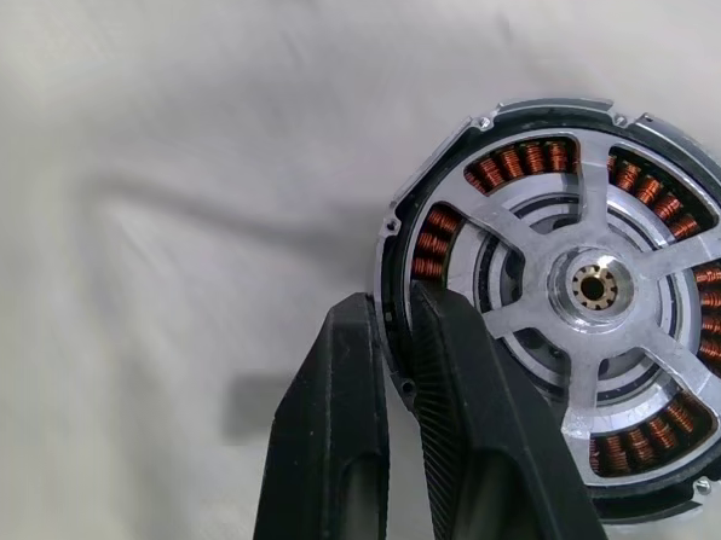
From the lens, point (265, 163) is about 14.5 cm away.
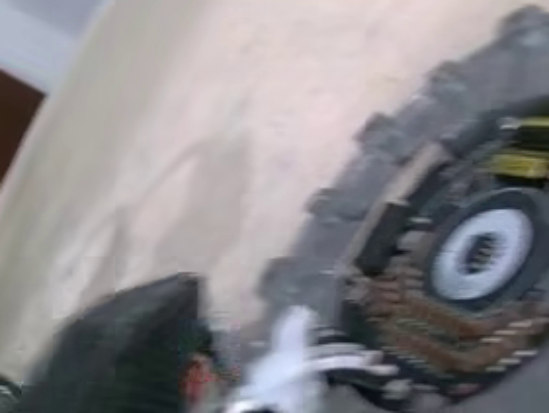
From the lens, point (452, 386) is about 9.7 cm away.
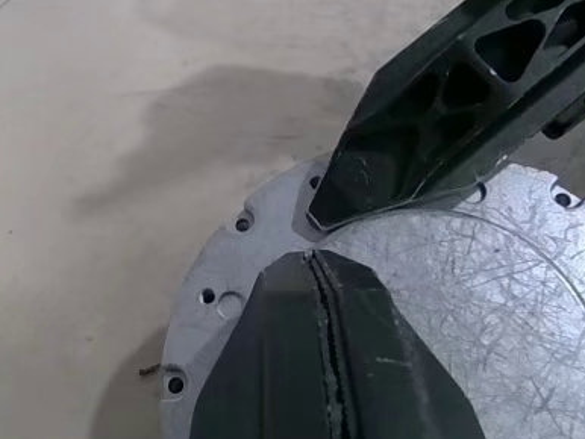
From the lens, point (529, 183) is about 11.9 cm away.
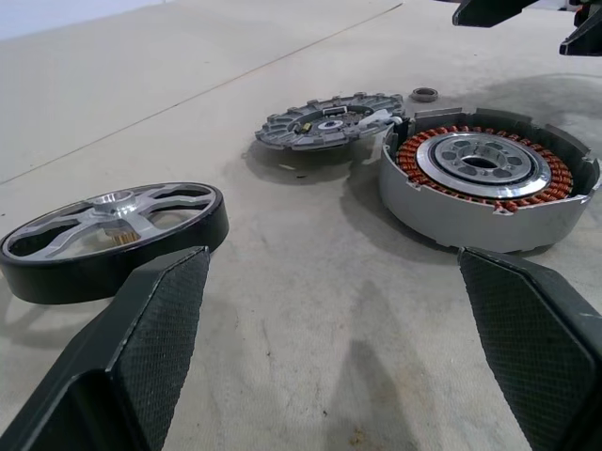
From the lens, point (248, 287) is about 14.7 cm away.
